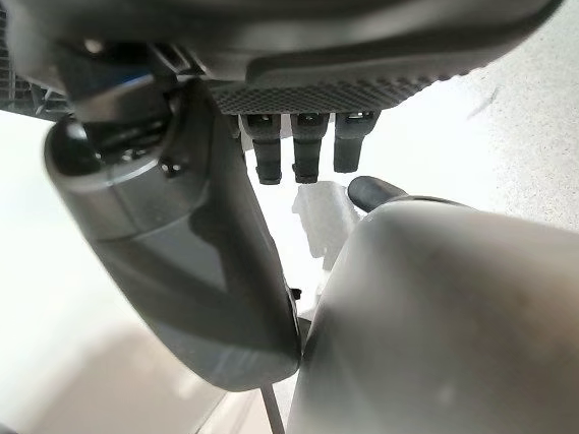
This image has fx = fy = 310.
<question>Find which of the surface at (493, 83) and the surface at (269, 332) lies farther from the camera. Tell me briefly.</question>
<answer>My answer is the surface at (493, 83).</answer>
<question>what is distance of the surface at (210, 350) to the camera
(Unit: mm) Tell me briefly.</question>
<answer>Around 73mm.</answer>
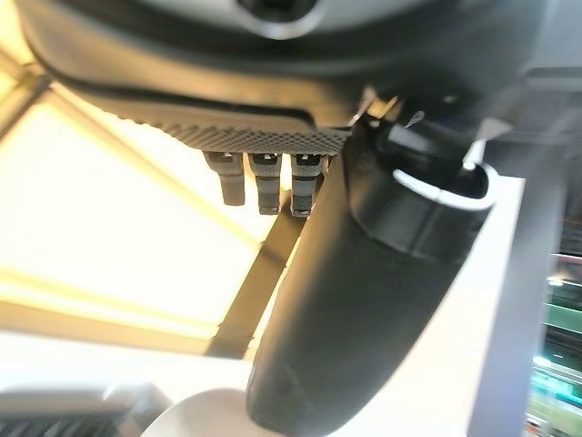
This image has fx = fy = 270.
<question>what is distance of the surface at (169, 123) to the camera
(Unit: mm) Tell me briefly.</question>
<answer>Around 65mm.</answer>
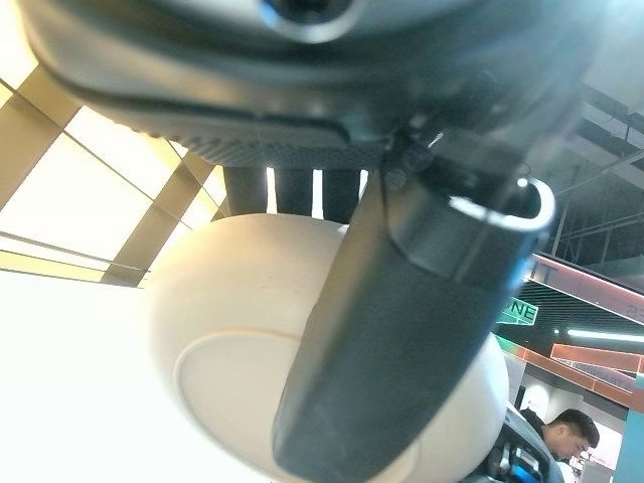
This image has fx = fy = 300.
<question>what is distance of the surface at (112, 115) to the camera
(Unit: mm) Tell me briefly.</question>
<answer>Around 60mm.</answer>
